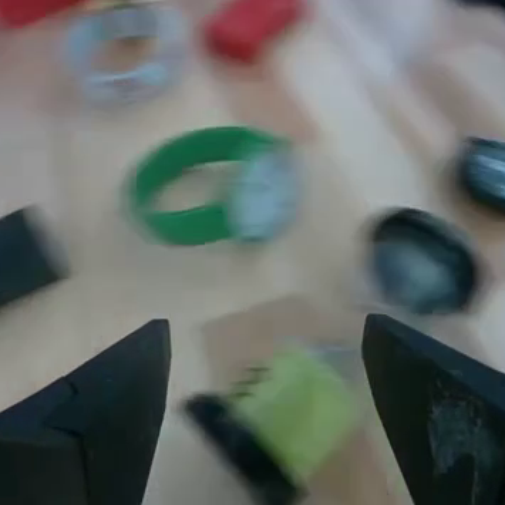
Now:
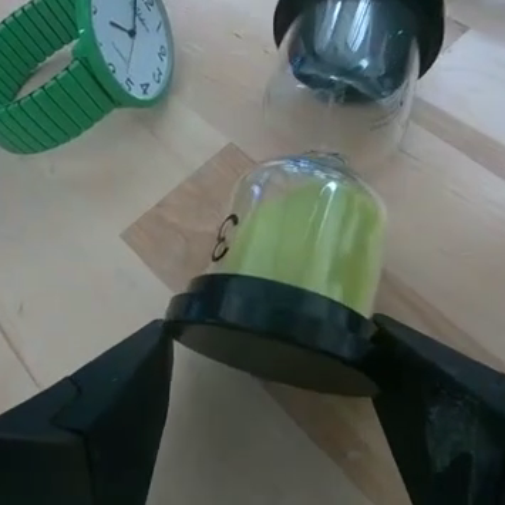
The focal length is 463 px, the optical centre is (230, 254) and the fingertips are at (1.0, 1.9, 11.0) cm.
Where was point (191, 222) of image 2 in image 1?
[250, 339]
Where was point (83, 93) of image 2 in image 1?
[211, 223]
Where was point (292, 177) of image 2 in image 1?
[306, 360]
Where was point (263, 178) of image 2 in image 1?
[294, 349]
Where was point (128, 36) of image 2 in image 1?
[259, 191]
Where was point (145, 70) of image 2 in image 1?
[262, 215]
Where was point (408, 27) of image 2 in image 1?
[452, 289]
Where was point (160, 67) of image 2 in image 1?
[273, 214]
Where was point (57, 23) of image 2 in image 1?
[216, 149]
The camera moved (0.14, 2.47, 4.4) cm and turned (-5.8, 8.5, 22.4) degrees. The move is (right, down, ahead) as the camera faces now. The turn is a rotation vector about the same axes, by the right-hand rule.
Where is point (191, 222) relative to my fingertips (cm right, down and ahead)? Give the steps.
Match in image 1: (250, 339)
Lens distortion: small
With the camera's turn undone = (250, 339) rotated by (5.8, -8.5, -22.4) degrees = (205, 292)
Disparity in y = 292 - 222 = 70 px
Pixels from centre = 292 - 254 = 38 px
Depth = (focal length * move down - pixels from centre * move ahead) / disparity = (463 * 2.47 - 38 * 4.4) / 70 = (1143.61 - 167.2) / 70 = 976.41 / 70 = 13.9 cm
Right of the camera = (x - centre x) * depth / focal length = (191 - 230) * 13.9 / 463 = -1.2 cm
Down from the camera = (y - centre y) * depth / focal length = (222 - 254) * 13.9 / 463 = -1.0 cm
From the fingertips = (right, down, depth) - fingertips = (-1.2, -1.0, 13.9) - (1.0, 1.9, 11.0) = (-2.2, -2.9, 2.9) cm
Would closing now pinch that exact spot? no
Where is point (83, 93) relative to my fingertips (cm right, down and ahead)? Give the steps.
Match in image 1: (211, 223)
Lens distortion: small
With the camera's turn undone = (211, 223) rotated by (5.8, -8.5, -22.4) degrees = (122, 199)
Disparity in y = 199 - 93 = 106 px
Pixels from centre = 199 - 254 = -55 px
Depth = (focal length * move down - pixels from centre * move ahead) / disparity = (463 * 2.47 - (-55) * 4.4) / 106 = (1143.61 - (-242)) / 106 = 1385.61 / 106 = 13.1 cm
Right of the camera = (x - centre x) * depth / focal length = (83 - 230) * 13.1 / 463 = -4.2 cm
Down from the camera = (y - centre y) * depth / focal length = (93 - 254) * 13.1 / 463 = -4.6 cm
From the fingertips = (right, down, depth) - fingertips = (-4.2, -4.6, 13.1) - (1.0, 1.9, 11.0) = (-5.2, -6.5, 2.1) cm
Would closing now pinch that exact spot? no
